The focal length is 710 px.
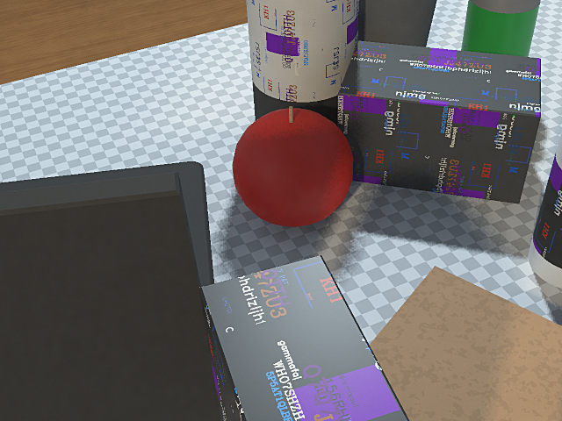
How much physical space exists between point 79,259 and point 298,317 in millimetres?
67

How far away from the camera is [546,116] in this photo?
21.27 inches

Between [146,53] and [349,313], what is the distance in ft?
1.594

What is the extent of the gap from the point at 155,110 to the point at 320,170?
0.202 metres

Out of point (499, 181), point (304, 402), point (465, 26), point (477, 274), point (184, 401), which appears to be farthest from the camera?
point (465, 26)

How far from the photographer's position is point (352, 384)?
18.1 cm

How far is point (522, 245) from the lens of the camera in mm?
440

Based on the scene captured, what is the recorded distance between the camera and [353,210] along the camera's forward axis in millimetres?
470

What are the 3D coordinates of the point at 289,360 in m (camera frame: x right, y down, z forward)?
(0.002, 0.039, 0.188)

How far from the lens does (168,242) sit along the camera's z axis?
211 mm

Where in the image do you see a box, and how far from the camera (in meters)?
[441, 119], 0.440 meters

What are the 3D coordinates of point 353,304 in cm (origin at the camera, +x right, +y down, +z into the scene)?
(4.2, 5.4, 41.0)

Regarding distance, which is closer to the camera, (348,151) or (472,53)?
(348,151)

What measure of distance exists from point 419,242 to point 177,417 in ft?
0.632

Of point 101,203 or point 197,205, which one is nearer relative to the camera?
point 101,203

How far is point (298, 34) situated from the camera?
460 mm

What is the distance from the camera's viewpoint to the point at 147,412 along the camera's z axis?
31.8 centimetres

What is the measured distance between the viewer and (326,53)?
47.3 centimetres
